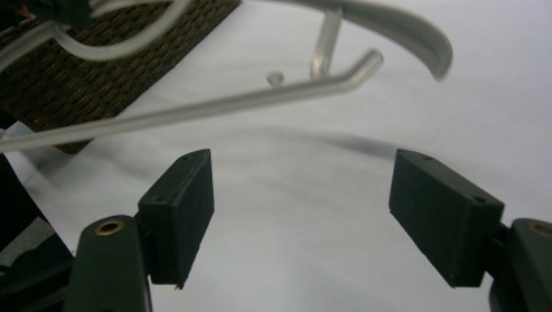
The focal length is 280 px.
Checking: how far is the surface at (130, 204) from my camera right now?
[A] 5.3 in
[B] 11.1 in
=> B
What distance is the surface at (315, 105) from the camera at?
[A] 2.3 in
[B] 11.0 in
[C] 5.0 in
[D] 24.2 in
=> B
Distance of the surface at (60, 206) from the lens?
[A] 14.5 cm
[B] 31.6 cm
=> B
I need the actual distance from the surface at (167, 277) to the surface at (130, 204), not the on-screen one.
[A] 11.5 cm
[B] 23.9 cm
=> B
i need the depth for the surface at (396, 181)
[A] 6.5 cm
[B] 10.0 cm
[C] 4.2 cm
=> B
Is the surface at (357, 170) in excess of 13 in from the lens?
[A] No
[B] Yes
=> A
